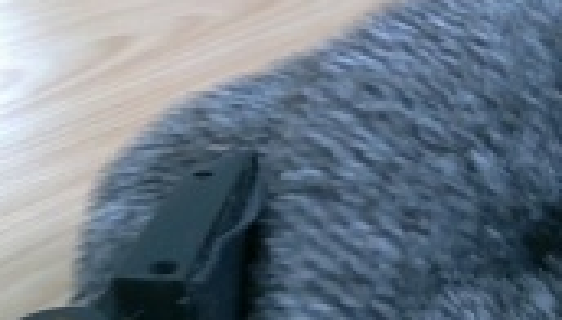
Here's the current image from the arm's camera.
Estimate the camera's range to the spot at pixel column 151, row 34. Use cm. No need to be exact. 32 centimetres
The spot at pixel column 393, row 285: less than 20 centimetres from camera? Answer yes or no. yes
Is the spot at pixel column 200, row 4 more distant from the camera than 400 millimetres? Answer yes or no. no
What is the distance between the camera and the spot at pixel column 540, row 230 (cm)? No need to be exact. 9 centimetres
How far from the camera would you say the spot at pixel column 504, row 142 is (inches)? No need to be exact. 4 inches
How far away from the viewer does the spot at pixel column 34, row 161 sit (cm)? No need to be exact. 25 centimetres
